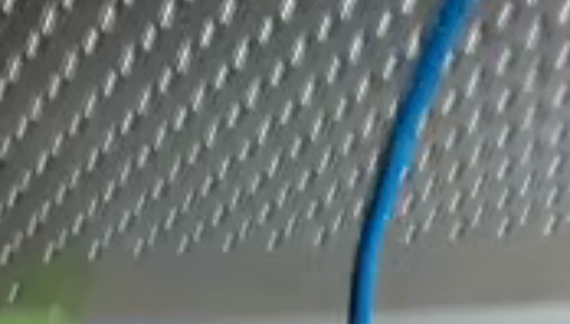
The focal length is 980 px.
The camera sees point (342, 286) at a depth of 45.2 cm.
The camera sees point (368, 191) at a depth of 40.0 cm.
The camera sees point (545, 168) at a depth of 38.2 cm.
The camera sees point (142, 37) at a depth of 34.7 cm.
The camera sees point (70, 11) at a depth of 33.9 cm.
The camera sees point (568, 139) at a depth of 36.6 cm.
